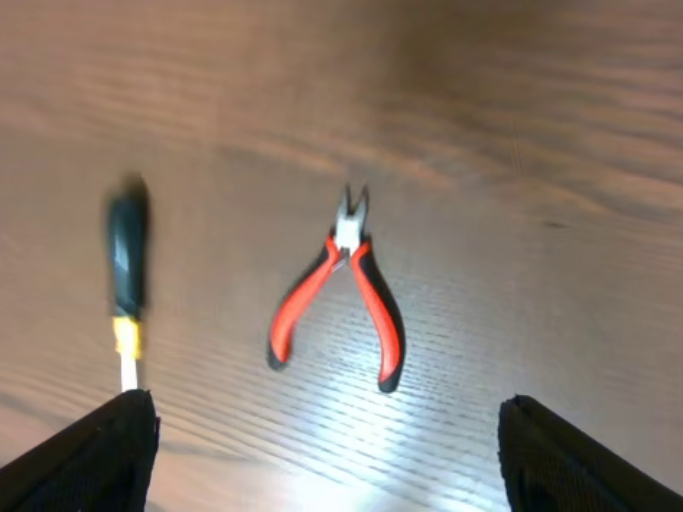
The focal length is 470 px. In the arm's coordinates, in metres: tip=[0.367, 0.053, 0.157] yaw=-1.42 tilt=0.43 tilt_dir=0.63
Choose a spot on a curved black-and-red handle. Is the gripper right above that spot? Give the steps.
Curved black-and-red handle: at (373, 286)
Where the gripper would land: (391, 291)
Offset right in the image ≈ -0.010 m
Offset up in the image ≈ 0.003 m
Image right, in the arm's axes = (cos(yaw), sin(yaw)) = (cos(-1.42), sin(-1.42)) = (0.150, -0.989)
Image up, in the arm's axes = (-sin(yaw), cos(yaw)) = (0.989, 0.150)
Move = offset right · image right + offset up · image up = -0.010 · (0.150, -0.989) + 0.003 · (0.989, 0.150) = (0.001, 0.010) m
Target = tip + move = (0.367, 0.053) + (0.001, 0.010) = (0.368, 0.063) m
Distance to move = √(0.001² + 0.010²) = 0.010 m
Lined up (within 0.02 m)? 0.010 < 0.02, so yes
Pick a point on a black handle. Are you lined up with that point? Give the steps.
Black handle: at (129, 214)
Where the gripper would land: (391, 291)
Offset right in the image ≈ -0.151 m
Offset up in the image ≈ 0.041 m
Image right, in the arm's axes = (cos(yaw), sin(yaw)) = (cos(-1.42), sin(-1.42)) = (0.150, -0.989)
Image up, in the arm's axes = (-sin(yaw), cos(yaw)) = (0.989, 0.150)
Move = offset right · image right + offset up · image up = -0.151 · (0.150, -0.989) + 0.041 · (0.989, 0.150) = (0.018, 0.155) m
Target = tip + move = (0.367, 0.053) + (0.018, 0.155) = (0.385, 0.208) m
Distance to move = √(0.018² + 0.155²) = 0.156 m
Lined up (within 0.02 m)? 0.156 ≥ 0.02, so no
